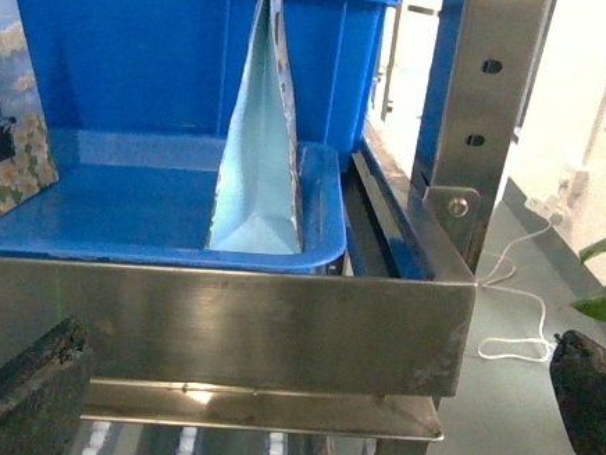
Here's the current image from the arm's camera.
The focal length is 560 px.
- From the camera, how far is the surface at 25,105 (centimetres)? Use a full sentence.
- The camera is separated from the surface at 25,105 by 40.6 cm.
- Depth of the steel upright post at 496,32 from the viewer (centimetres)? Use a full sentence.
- The range from the camera to the steel upright post at 496,32 is 34.0 cm.
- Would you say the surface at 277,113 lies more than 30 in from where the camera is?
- No.
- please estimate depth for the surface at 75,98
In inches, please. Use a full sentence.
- Looking through the camera, the surface at 75,98 is about 19.4 in away.
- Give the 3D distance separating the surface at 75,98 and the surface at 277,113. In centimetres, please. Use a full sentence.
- The Euclidean distance from the surface at 75,98 to the surface at 277,113 measures 27.5 cm.
